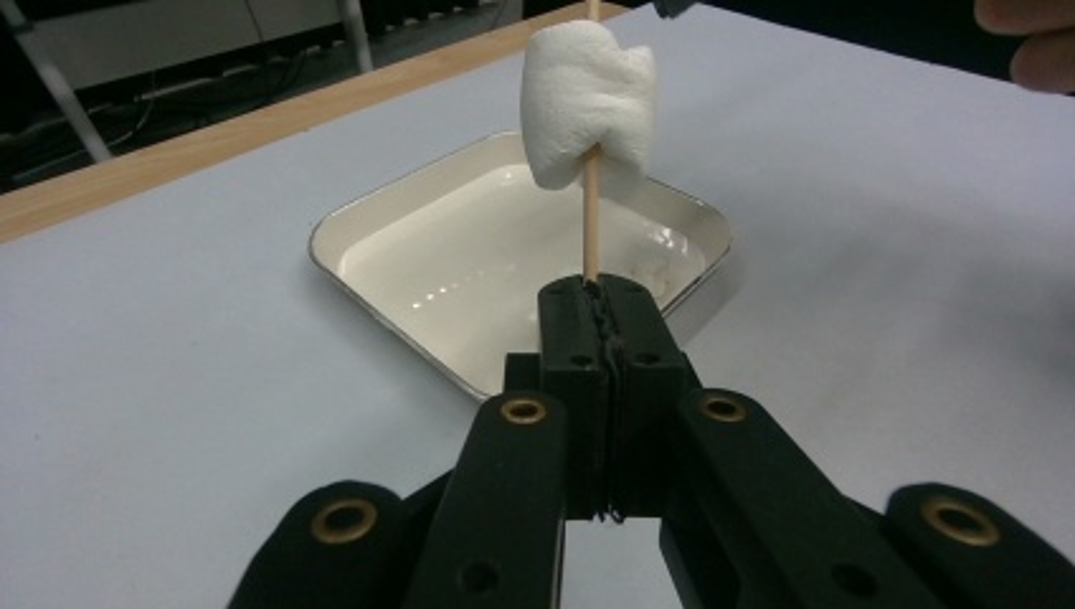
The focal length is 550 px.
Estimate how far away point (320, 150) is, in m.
0.336
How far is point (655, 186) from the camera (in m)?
0.273
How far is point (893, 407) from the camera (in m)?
0.203
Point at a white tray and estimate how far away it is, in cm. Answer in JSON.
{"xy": [384, 214], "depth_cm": 27.4}
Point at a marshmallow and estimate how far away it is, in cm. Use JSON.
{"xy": [589, 105], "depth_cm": 16.5}
